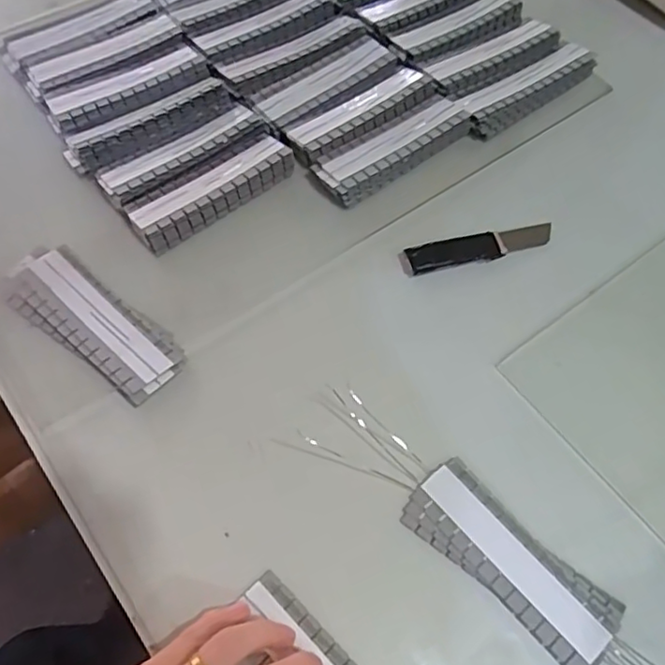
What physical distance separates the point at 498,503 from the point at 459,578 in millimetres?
50

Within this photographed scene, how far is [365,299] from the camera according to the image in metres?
0.443

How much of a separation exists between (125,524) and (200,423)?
7.3 centimetres

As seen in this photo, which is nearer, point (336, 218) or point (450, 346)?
point (450, 346)

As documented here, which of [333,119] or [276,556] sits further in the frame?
[333,119]

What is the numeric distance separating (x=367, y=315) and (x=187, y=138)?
0.201m

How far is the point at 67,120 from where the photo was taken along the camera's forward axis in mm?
494

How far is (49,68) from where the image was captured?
51.6 centimetres

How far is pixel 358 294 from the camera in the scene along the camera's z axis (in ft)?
1.458

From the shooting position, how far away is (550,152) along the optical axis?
0.518 metres

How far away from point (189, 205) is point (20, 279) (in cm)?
12.4

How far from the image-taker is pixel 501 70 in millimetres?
544

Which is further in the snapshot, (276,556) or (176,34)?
(176,34)

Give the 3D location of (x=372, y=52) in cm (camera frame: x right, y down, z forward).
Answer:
(3.4, -23.9, 54.3)

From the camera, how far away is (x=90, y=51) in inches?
20.86

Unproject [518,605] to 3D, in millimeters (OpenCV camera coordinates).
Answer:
(103, 151, 348)

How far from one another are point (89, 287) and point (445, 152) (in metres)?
0.292

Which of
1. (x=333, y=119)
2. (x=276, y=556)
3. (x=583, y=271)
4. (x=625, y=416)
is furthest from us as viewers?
(x=333, y=119)

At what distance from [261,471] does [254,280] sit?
0.451 feet

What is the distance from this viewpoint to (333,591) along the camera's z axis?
355mm

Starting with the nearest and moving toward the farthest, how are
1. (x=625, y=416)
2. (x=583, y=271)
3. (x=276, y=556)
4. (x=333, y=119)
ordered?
(x=276, y=556)
(x=625, y=416)
(x=583, y=271)
(x=333, y=119)

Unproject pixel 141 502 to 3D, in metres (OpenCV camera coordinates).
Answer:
(-0.114, 0.102, 0.375)

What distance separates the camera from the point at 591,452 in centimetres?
39.2
